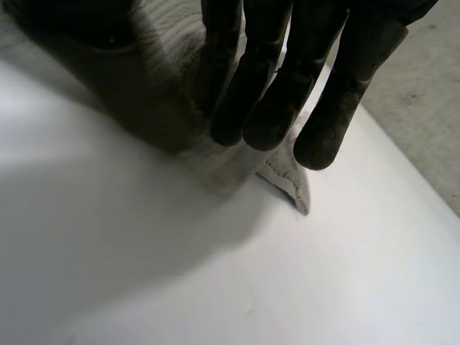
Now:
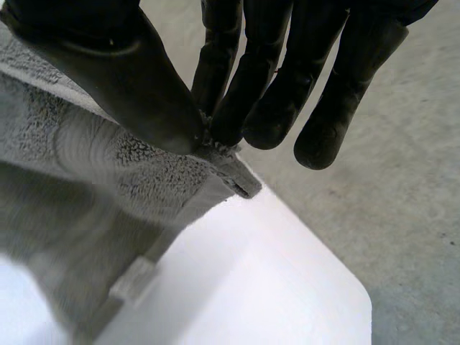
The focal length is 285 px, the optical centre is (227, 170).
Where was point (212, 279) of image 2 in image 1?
[399, 244]
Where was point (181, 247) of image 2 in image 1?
[352, 185]
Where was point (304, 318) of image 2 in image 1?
out of view
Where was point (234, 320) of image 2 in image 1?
[448, 318]
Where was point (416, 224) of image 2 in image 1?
out of view
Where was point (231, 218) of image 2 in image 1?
[388, 174]
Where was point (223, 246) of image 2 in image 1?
[394, 205]
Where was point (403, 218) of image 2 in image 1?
out of view
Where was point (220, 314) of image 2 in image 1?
[427, 301]
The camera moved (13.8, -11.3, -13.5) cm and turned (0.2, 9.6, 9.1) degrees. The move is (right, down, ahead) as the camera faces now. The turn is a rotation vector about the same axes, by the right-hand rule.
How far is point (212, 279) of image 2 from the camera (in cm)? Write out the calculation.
Same point in image 1: (399, 244)
Lens distortion: small
With the camera's turn undone = (399, 244) rotated by (-0.2, -9.6, -9.1) degrees = (348, 217)
Disparity in x = 348 - 212 = 136 px
Pixels from centre = 348 - 227 = 121 px
Depth = (focal length * move right - pixels from centre * move ahead) / disparity = (285 * 13.8 - 121 * (-13.5)) / 136 = (3933 - (-1633.5)) / 136 = 5566.5 / 136 = 40.9 cm
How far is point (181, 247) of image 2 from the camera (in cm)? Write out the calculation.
Same point in image 1: (352, 185)
Lens distortion: small
With the camera's turn undone = (352, 185) rotated by (-0.2, -9.6, -9.1) degrees = (299, 170)
Disparity in x = 299 - 181 = 118 px
Pixels from centre = 299 - 227 = 72 px
Depth = (focal length * move right - pixels from centre * move ahead) / disparity = (285 * 13.8 - 72 * (-13.5)) / 118 = (3933 - (-972)) / 118 = 4905 / 118 = 41.6 cm
